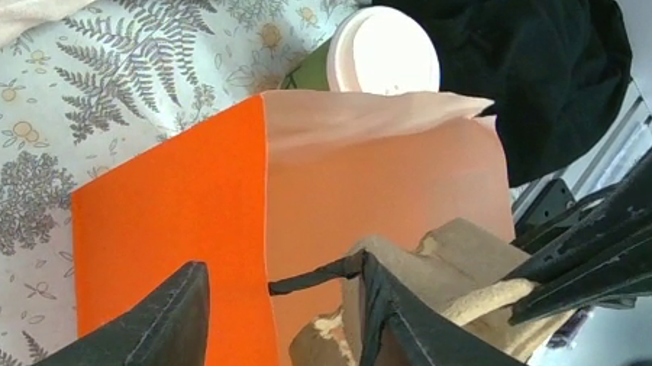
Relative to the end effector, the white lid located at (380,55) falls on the right.
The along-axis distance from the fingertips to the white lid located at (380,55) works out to 0.256 meters.
